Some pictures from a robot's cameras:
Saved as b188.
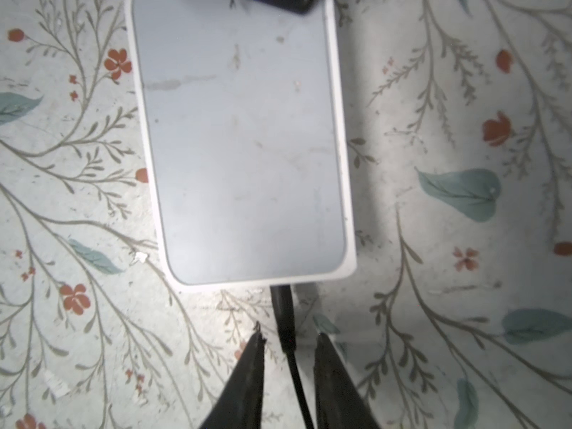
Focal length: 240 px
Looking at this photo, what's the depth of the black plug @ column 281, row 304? 9.7 cm.
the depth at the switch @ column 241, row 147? 8.4 cm.
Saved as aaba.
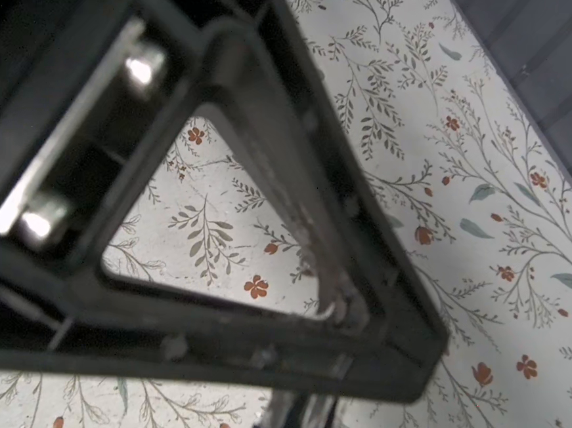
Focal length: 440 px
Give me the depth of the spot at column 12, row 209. 4.7 cm.
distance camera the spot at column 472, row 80 48.3 cm.
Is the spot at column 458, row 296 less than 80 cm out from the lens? Yep.
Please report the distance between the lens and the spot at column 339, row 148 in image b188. 8.0 cm.
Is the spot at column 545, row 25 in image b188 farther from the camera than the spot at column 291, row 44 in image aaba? Yep.
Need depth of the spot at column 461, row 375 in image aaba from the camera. 33.2 cm.
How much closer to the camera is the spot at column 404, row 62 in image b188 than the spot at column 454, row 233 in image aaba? 29.3 cm.
